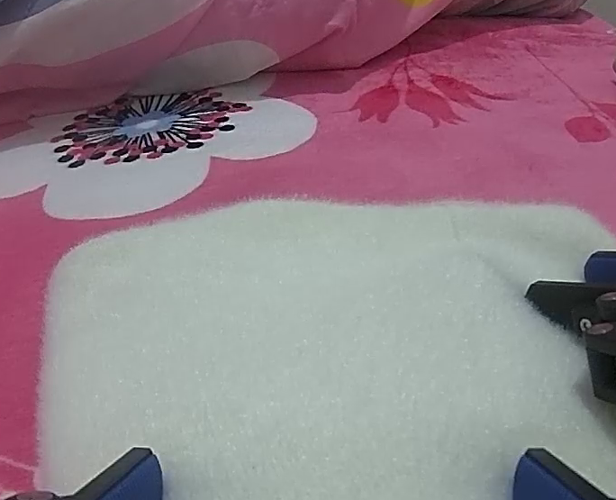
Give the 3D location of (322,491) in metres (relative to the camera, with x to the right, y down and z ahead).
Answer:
(0.003, 0.053, 0.143)

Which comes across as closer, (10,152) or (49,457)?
(49,457)

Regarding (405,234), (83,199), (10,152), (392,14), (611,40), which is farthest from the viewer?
(611,40)

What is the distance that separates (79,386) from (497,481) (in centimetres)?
11.9

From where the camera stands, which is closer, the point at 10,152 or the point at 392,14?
the point at 10,152

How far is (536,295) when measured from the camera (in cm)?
20.9

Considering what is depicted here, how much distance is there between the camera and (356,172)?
0.408 meters

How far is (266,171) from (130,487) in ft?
0.979

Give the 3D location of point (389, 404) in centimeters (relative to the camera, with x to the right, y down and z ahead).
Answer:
(2.0, 3.8, 16.3)

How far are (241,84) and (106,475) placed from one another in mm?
442

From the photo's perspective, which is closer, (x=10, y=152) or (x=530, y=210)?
(x=530, y=210)

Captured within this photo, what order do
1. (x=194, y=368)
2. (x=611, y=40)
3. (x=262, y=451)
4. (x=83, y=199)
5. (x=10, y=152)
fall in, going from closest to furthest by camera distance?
(x=262, y=451)
(x=194, y=368)
(x=83, y=199)
(x=10, y=152)
(x=611, y=40)

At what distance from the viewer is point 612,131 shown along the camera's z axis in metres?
0.498

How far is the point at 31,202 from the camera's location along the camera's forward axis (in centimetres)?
38.3

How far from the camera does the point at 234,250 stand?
237 mm

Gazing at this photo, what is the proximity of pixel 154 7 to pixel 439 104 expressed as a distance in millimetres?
227

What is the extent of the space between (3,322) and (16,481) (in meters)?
0.098

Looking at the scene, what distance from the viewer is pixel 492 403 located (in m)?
0.163

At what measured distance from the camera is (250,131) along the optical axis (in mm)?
460

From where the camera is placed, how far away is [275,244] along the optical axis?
24.0 cm

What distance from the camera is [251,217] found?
0.257 metres

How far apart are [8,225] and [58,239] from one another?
0.134 ft

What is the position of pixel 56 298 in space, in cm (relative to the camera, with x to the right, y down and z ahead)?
(-9.3, 1.7, 23.5)
